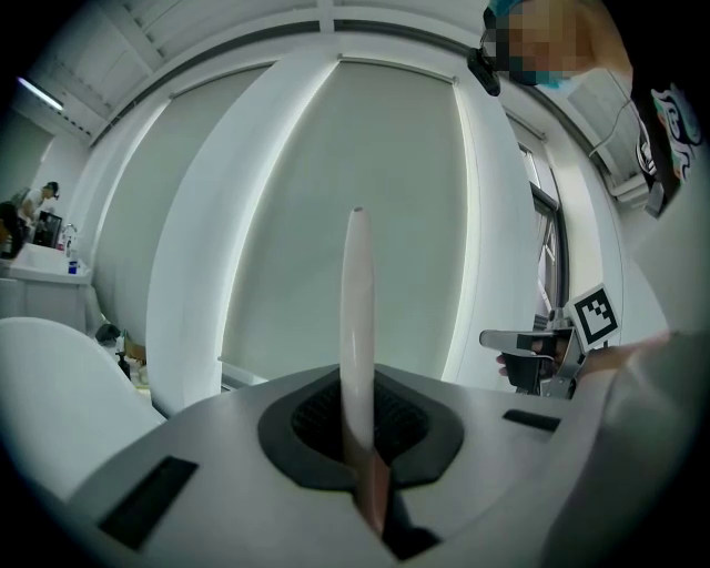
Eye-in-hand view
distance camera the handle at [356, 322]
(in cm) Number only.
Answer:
9.9
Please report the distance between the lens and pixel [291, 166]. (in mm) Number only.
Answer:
548
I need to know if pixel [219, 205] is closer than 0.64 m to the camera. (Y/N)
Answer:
Y
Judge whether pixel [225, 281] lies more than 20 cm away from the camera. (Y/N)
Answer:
Y
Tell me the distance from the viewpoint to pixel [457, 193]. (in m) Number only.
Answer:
0.557
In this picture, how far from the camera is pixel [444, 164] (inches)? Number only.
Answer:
22.3
